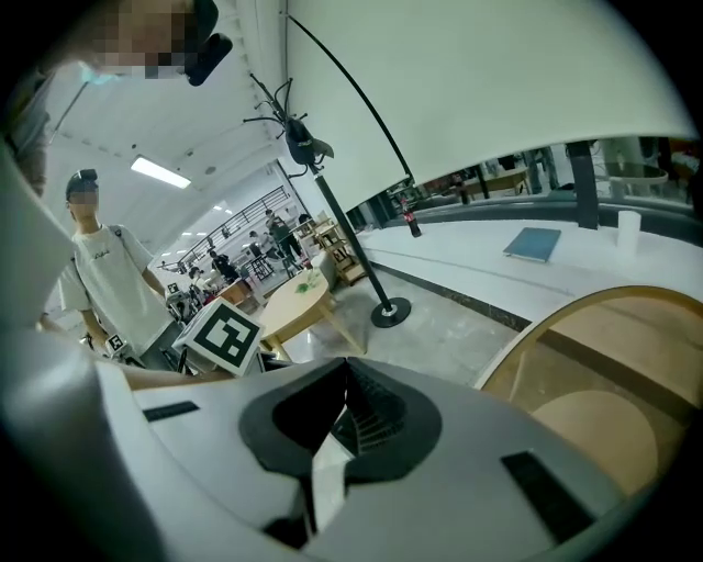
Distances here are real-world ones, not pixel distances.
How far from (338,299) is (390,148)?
1.454 meters

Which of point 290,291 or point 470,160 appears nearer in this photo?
point 470,160

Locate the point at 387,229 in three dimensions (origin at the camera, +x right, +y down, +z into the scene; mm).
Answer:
(412, -508, 1690)

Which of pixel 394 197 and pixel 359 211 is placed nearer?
pixel 394 197

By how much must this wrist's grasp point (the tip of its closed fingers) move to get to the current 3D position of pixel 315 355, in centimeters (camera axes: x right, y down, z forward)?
(-23.3, 51.9, 104.3)

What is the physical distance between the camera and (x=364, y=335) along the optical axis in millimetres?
1087

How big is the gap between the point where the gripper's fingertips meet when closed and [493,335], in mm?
849

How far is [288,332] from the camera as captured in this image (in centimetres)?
80.4

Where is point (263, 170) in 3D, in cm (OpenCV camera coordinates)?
(-199.3, -251.7, 323.7)

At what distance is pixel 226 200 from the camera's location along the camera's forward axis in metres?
3.212

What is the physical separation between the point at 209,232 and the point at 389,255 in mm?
4355

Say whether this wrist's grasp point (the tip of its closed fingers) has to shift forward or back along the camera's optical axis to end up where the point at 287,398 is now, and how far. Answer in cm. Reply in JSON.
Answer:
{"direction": "back", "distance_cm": 4.9}

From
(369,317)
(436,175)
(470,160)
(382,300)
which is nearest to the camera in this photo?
(470,160)

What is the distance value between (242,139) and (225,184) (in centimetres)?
107.7

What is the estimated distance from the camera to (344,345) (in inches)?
43.19

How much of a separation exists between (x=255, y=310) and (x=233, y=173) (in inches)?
119.67

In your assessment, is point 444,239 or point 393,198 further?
point 393,198

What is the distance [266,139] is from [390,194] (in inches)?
115.92

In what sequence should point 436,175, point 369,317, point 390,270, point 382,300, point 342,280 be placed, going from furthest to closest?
point 342,280 > point 390,270 > point 369,317 > point 382,300 > point 436,175

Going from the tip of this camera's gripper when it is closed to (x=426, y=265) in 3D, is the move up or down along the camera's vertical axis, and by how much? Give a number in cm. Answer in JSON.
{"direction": "up", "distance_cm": 13.4}

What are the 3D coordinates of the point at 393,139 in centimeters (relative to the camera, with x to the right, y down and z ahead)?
(27.2, -82.4, 80.2)

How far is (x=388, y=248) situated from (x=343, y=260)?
4.117ft

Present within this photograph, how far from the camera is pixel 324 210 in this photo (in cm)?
280.1

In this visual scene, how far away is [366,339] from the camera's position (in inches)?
40.88

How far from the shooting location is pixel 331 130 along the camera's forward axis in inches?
49.57

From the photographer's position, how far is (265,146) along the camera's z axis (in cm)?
275.7

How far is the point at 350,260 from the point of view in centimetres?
255.4
